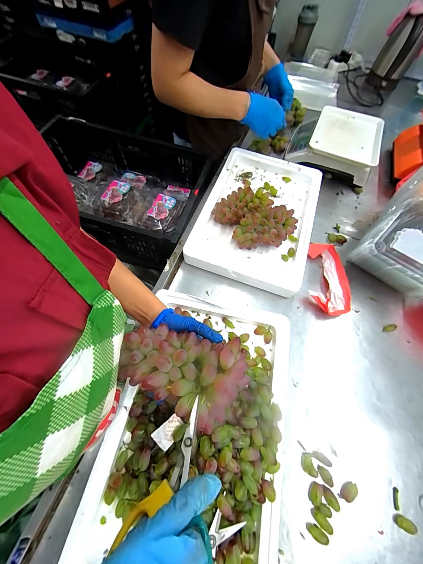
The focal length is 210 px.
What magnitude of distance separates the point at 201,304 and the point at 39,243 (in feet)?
1.081

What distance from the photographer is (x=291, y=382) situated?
17.44 inches

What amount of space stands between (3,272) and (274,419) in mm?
408

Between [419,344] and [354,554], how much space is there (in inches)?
16.73

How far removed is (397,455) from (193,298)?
484mm

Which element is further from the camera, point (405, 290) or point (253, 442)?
point (405, 290)

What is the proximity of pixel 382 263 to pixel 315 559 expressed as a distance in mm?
557

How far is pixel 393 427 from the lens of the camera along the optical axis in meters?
0.413

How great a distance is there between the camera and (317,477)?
1.218 ft

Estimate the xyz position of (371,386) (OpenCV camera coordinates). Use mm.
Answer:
(342, 224, 449)

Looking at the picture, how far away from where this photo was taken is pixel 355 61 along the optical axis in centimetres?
132.4

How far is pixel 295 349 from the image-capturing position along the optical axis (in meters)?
0.473

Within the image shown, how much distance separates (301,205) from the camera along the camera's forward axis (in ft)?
2.072

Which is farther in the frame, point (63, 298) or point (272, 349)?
point (272, 349)

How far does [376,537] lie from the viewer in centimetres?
34.2

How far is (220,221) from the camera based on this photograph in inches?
21.89

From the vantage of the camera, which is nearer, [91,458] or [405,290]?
[91,458]

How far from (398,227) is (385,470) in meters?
0.512

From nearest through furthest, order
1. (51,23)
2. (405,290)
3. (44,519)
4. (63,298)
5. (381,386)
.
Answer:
(63,298)
(44,519)
(381,386)
(405,290)
(51,23)

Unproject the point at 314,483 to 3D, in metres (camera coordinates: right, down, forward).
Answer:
(0.182, 0.357, 0.372)

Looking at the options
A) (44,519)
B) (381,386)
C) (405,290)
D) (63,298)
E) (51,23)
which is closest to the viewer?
(63,298)

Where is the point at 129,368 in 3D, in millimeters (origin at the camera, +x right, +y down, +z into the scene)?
(-100, 105, 255)

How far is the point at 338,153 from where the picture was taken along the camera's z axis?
68.2cm
